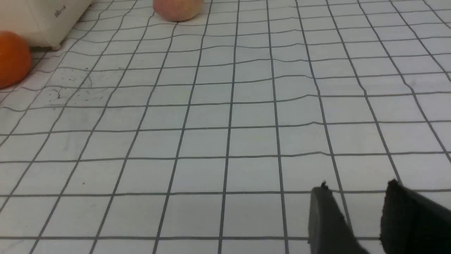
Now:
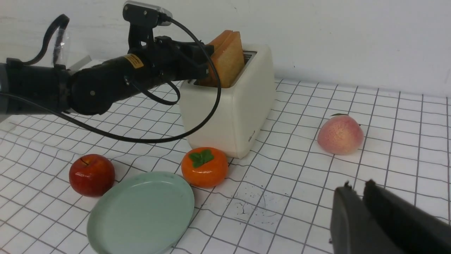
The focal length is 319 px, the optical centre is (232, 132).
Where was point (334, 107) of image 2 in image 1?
out of view
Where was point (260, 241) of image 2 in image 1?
[85, 119]
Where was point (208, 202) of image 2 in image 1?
[6, 101]
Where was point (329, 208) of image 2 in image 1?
[177, 67]
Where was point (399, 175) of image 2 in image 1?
[250, 23]
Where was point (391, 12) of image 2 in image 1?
out of view
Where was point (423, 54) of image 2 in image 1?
out of view
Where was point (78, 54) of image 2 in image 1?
out of view
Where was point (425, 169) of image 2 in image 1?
[275, 13]
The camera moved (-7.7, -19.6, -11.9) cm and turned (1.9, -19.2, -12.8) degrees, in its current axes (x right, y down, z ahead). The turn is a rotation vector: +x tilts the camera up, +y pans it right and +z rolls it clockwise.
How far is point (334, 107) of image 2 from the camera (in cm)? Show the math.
In image 1: out of view, so can't triangulate
Depth ≈ 74.5 cm
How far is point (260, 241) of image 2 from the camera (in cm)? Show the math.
In image 1: (85, 119)
Lens distortion: small
Without the rotation = (85, 119) rotated by (-1.9, 19.2, 12.8) degrees = (205, 112)
Parallax in y = 112 - 241 = -129 px
Pixels from centre = 112 - 132 = -20 px
Depth = (focal length × move down - pixels from centre × move ahead) / parallax = (319 × (-19.6) - (-20) × (-11.9)) / (-129) = (-6252.4 - 238) / (-129) = -6490.4 / (-129) = 50.3 cm
